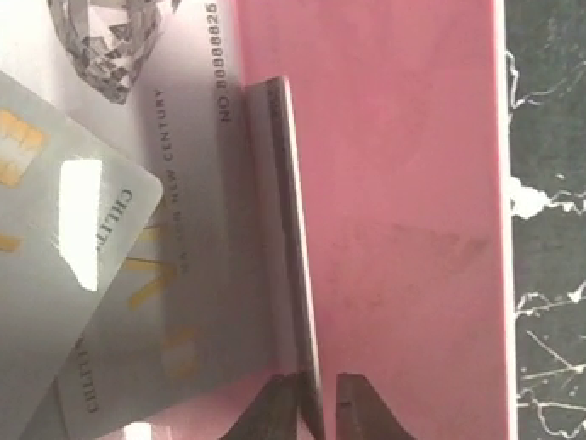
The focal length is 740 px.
more remote of the point at (199, 143) and the point at (354, 428):
the point at (199, 143)
distance camera to the point at (581, 197):
10.5 inches
the point at (408, 293) to the point at (581, 197) dist:
6.2 inches
spatial distance the point at (199, 143) to the point at (99, 62):
1.1 inches
the point at (354, 428) / the point at (337, 41) distance:
3.0 inches
